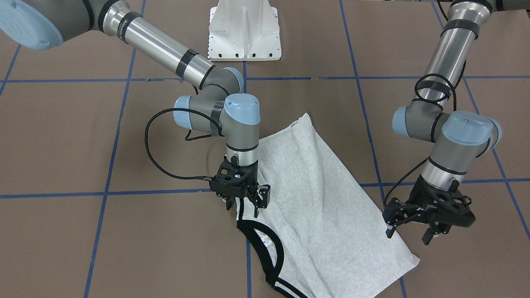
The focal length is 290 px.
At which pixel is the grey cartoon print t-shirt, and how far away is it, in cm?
(329, 243), 77.0 cm
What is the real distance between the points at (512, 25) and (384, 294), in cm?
122.5
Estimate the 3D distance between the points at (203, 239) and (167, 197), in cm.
15.8
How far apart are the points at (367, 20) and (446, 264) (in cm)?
91.1
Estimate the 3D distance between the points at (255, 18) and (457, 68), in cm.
62.2
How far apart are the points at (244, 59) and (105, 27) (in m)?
0.457
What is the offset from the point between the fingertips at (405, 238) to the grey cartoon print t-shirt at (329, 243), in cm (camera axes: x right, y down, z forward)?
-17.0, 3.5, 7.4
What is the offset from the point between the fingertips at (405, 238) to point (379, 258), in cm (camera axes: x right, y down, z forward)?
-4.3, 6.9, 5.4
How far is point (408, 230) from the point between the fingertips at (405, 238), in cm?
12.7
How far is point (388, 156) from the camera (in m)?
0.897
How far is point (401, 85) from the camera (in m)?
1.017
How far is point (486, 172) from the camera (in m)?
0.888
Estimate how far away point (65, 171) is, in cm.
83.1
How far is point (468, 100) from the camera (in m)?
1.010
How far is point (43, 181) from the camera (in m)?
0.818
